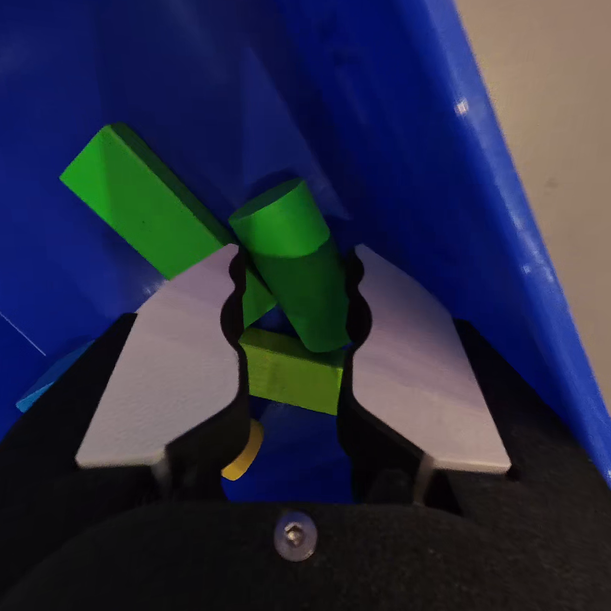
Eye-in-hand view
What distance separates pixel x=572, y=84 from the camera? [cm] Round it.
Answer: roughly 12 cm
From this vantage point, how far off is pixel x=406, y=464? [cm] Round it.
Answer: roughly 7 cm
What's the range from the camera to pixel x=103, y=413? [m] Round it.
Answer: roughly 0.07 m
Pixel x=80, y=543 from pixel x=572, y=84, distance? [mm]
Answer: roughly 178 mm
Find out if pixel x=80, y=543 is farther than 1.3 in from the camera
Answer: yep
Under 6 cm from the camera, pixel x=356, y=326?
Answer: nope
